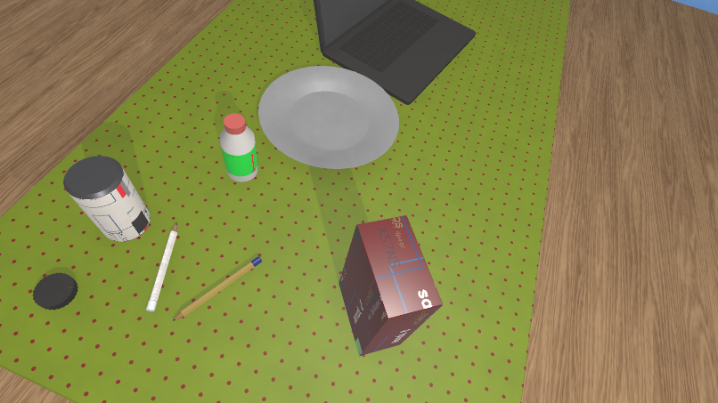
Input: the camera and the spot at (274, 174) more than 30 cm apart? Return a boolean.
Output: true
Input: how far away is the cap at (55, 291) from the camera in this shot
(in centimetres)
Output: 49.3 cm
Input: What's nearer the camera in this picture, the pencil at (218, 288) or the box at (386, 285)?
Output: the box
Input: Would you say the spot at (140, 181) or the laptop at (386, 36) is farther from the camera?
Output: the laptop at (386, 36)
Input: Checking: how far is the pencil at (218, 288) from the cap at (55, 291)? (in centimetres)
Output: 20.3 cm
